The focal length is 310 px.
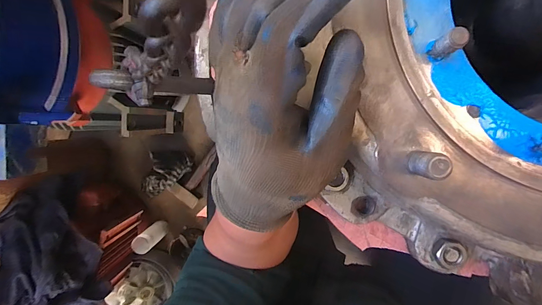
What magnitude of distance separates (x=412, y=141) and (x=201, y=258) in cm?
28.9

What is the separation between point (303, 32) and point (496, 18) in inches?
8.06

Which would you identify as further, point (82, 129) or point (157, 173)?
point (157, 173)

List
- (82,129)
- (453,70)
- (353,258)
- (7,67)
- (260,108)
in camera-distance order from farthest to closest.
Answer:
1. (353,258)
2. (82,129)
3. (7,67)
4. (453,70)
5. (260,108)

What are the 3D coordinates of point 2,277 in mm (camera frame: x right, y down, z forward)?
(-494, 230, 574)

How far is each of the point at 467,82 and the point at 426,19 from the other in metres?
0.048

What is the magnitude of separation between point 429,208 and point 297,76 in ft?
0.430

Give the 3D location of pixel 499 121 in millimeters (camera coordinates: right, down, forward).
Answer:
(147, -20, 201)

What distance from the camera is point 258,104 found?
0.157 meters

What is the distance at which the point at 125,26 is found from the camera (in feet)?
1.818

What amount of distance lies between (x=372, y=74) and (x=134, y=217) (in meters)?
0.779

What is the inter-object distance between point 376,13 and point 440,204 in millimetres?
133

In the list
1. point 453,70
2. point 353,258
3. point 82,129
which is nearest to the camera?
point 453,70

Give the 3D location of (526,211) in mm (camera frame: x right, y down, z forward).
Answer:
(165, 38, 202)

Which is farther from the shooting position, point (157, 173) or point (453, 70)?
point (157, 173)

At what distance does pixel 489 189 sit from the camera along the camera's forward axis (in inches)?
8.03

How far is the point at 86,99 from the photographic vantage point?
51.8 centimetres

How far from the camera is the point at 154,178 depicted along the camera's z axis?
86.6 centimetres

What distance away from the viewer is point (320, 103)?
0.577ft

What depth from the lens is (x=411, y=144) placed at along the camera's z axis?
206mm

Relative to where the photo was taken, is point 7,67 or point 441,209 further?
point 7,67

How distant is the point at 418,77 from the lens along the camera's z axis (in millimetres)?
199

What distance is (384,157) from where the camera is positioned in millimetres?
207
